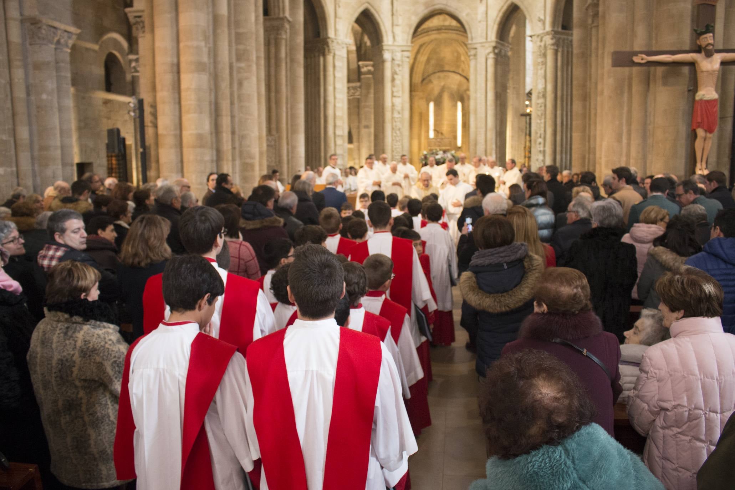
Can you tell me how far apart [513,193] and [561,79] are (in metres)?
15.9

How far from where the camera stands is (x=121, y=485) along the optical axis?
367 centimetres

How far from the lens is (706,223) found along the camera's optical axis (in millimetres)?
5809

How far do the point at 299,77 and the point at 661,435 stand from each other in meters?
19.0

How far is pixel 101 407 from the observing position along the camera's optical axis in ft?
11.2

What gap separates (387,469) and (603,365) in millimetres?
1048

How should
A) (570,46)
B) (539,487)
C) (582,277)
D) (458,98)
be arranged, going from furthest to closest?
(458,98), (570,46), (582,277), (539,487)

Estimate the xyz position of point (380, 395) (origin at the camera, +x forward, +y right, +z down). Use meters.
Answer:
(2.62, 0.05, 0.59)

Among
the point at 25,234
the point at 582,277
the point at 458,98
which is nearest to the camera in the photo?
the point at 582,277

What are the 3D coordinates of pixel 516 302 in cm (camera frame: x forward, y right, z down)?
(433, 96, 37)

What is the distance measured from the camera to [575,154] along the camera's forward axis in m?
19.7

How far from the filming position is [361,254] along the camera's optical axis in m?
5.57

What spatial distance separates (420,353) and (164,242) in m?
2.24

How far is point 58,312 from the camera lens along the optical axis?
332cm

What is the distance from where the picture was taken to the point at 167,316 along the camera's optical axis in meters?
3.46

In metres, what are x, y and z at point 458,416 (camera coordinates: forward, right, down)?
(5.36, 0.72, 1.37)

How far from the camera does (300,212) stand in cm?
894

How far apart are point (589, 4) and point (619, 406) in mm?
16768

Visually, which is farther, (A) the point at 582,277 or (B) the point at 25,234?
(B) the point at 25,234

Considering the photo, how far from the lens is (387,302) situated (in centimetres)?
433

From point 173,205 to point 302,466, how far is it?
5.11 m

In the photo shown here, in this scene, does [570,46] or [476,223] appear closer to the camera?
[476,223]

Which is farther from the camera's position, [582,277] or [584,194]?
[584,194]
